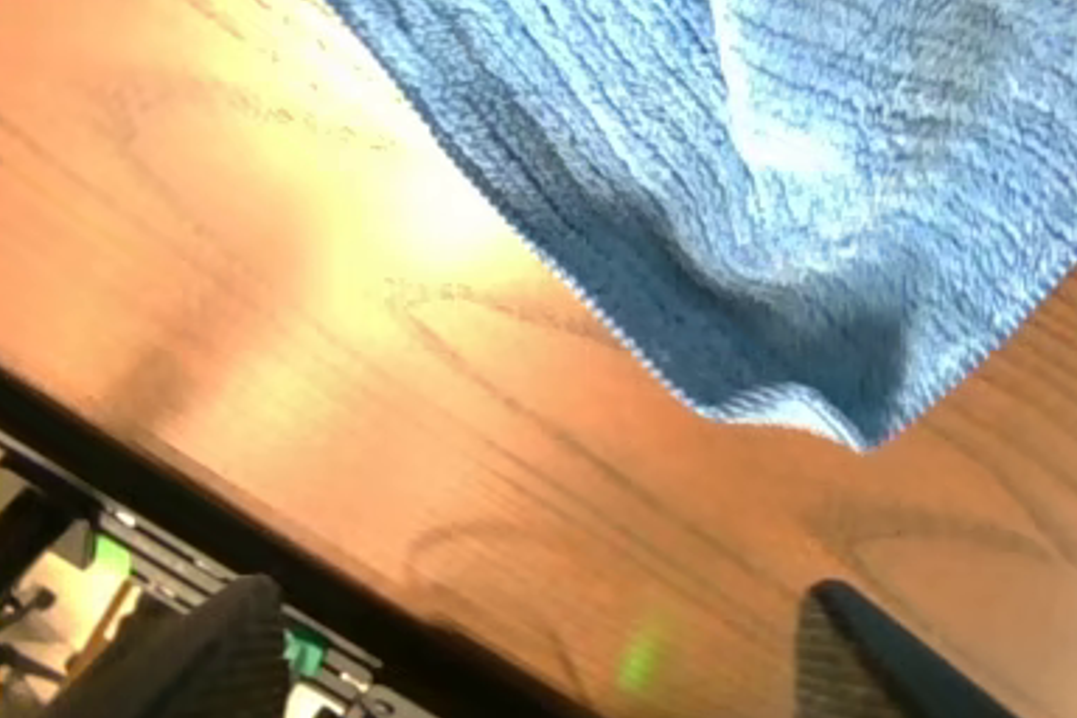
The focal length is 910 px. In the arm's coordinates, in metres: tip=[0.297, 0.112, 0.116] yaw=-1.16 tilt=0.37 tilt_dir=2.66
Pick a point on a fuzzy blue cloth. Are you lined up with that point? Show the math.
Fuzzy blue cloth: at (811, 54)
Where the gripper would land: (711, 131)
Error right in the image ≈ 0.018 m
Error up in the image ≈ 0.021 m
Image right, in the arm's axes = (cos(yaw), sin(yaw)) = (cos(-1.16), sin(-1.16)) = (0.399, -0.917)
Image up, in the arm's axes = (-sin(yaw), cos(yaw)) = (0.917, 0.399)
Move = error right * image right + error up * image up = 0.018 * (0.399, -0.917) + 0.021 * (0.917, 0.399) = (0.026, -0.008) m
Goal = tip + move = (0.297, 0.112) + (0.026, -0.008) = (0.323, 0.104) m
Length of the move = sqrt(0.026^2 + (-0.008)^2) = 0.027 m
Lined up (within 0.02 m)? 0.027 >= 0.02, so no
